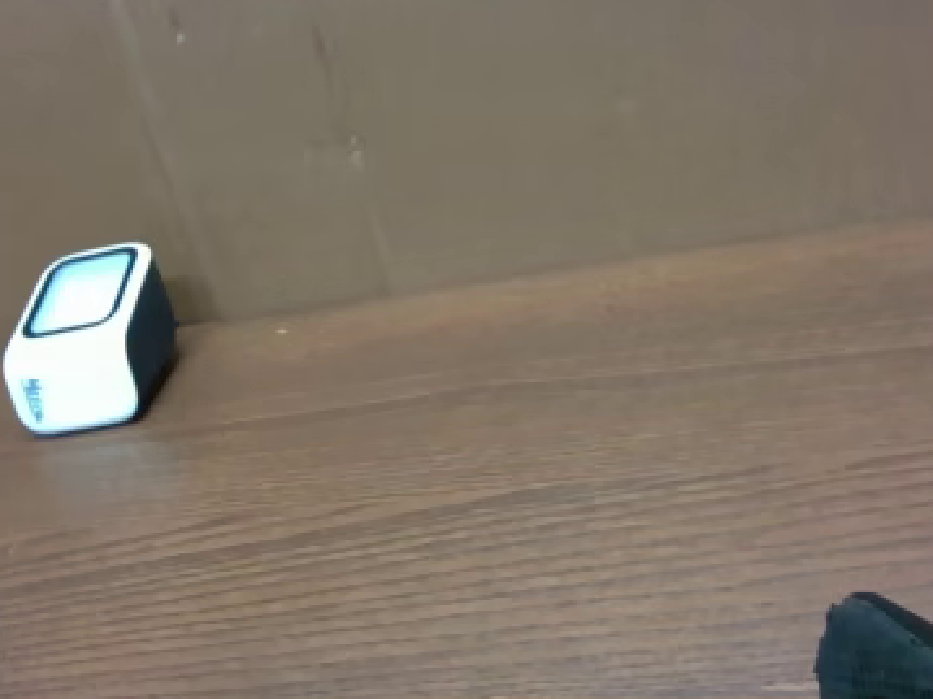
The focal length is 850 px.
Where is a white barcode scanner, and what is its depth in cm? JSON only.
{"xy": [92, 349], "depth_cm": 55.0}
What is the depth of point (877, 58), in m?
0.528
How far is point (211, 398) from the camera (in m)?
0.576
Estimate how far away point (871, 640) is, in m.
0.086
